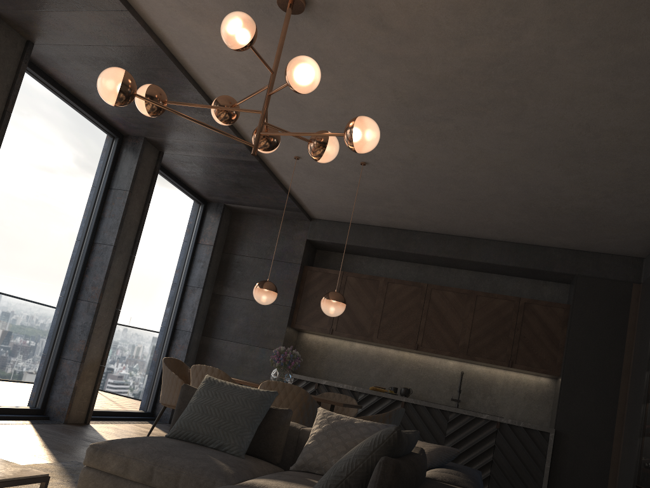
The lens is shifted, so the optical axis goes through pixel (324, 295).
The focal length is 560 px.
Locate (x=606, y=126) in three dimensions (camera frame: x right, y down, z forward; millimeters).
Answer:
(1987, -1194, 3957)

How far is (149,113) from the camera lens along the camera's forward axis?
3351mm

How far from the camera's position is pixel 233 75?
437cm

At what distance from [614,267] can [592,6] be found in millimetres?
4230

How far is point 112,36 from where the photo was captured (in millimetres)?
4088

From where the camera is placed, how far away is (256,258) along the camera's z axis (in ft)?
25.4

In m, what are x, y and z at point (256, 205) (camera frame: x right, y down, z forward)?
(-0.91, -1.19, 7.44)

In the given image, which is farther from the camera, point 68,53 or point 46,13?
point 68,53

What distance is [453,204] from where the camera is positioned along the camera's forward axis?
605cm

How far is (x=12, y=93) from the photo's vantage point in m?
4.32

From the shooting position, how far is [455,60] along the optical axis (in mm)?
3588

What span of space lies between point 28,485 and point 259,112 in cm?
242

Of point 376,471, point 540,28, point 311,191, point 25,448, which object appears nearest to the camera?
point 376,471

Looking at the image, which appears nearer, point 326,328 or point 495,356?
point 495,356

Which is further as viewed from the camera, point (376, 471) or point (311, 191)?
point (311, 191)

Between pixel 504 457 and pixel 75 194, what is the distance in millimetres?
5314

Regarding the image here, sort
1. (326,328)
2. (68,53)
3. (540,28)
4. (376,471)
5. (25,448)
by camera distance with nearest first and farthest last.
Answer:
(376,471) → (540,28) → (25,448) → (68,53) → (326,328)

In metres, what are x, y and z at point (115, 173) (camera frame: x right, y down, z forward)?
(-2.19, -1.27, 5.87)

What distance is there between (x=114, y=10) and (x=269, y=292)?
2.62 meters

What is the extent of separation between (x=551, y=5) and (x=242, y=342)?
5546 mm

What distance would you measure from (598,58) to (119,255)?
4.63m

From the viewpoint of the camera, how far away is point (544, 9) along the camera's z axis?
118 inches

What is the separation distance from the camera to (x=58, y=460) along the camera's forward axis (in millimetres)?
3847
